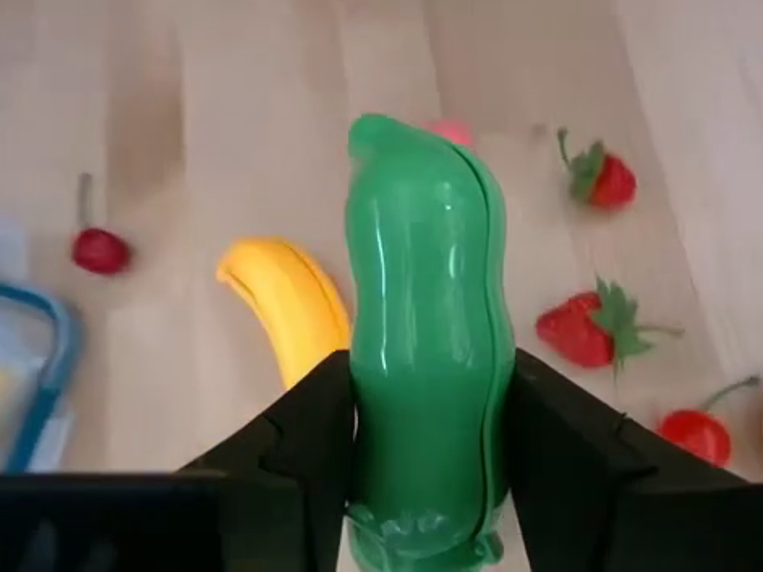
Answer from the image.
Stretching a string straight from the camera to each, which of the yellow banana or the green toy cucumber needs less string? the green toy cucumber
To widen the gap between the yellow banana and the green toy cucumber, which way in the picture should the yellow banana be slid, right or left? left
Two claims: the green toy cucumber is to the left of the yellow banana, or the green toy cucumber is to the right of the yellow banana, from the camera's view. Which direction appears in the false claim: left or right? left
